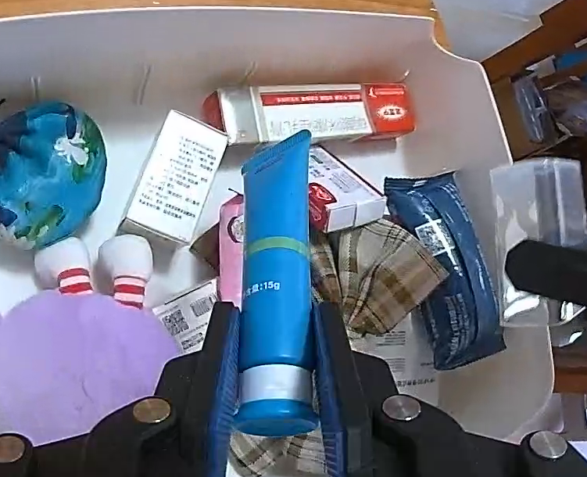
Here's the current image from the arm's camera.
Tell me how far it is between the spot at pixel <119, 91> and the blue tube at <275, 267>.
6 inches.
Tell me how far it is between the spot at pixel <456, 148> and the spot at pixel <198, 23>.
7 inches.
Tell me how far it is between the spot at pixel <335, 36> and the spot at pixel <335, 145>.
3 inches.
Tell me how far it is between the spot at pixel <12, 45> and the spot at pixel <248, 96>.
5 inches.
